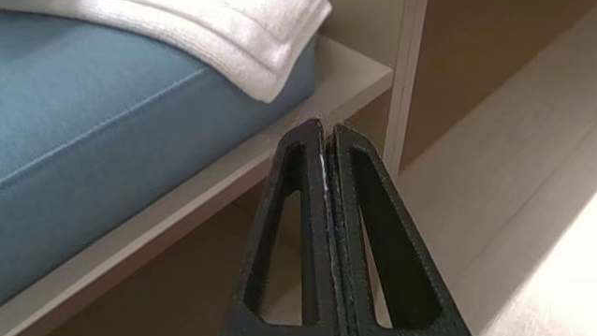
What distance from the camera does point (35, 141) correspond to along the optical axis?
346 mm

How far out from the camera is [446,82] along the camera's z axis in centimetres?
125.0

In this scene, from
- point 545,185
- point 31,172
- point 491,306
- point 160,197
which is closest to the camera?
point 31,172

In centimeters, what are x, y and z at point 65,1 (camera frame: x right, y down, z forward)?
(-16.0, -11.4, 40.9)

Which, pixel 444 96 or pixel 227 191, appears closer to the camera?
pixel 227 191

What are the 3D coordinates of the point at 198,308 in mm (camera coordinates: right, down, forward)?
(-129, 178, 771)

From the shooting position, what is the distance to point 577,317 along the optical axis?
87.0cm

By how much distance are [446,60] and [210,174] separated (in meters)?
0.959

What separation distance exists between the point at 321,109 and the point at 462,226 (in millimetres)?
550

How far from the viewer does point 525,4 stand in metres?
1.465

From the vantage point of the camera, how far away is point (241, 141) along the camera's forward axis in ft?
1.561

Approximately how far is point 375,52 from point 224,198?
21.0 centimetres

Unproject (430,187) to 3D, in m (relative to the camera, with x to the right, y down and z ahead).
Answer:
(0.221, 0.032, 1.042)

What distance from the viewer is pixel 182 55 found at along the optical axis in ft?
1.340

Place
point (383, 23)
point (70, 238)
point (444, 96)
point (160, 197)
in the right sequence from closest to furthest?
point (70, 238), point (160, 197), point (383, 23), point (444, 96)

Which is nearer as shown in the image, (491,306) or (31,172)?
(31,172)

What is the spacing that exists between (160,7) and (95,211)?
0.144 meters

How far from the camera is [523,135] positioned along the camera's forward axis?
1.142 meters

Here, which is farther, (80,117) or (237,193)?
(237,193)

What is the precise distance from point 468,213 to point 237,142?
2.071ft

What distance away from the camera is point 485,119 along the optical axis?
1174mm

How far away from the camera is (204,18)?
40.9cm

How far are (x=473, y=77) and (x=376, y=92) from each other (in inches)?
30.60
